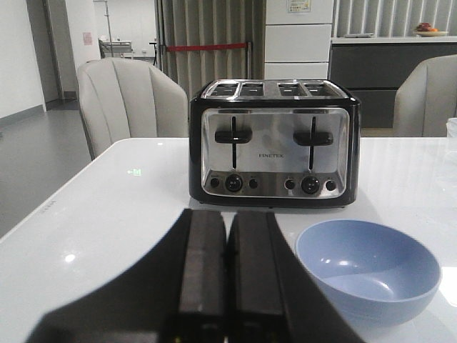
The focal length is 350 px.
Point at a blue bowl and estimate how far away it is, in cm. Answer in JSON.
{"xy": [376, 274], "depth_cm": 38.8}
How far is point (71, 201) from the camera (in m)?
0.58
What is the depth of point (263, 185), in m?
0.53
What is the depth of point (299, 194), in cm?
52.0
